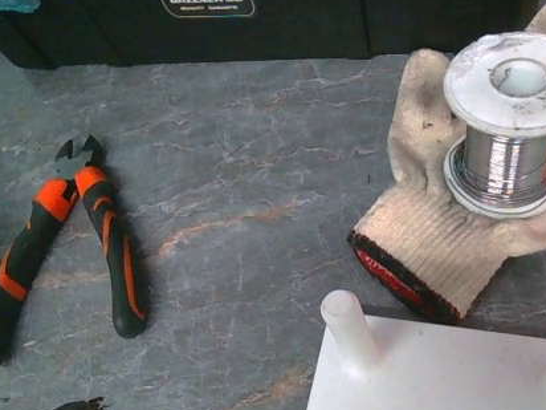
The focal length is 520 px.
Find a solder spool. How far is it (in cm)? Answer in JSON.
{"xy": [518, 85], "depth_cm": 21.8}
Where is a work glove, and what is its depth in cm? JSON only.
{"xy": [436, 251], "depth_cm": 24.3}
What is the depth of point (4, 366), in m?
0.277
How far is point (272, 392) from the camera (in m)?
0.241
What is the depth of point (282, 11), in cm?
30.6
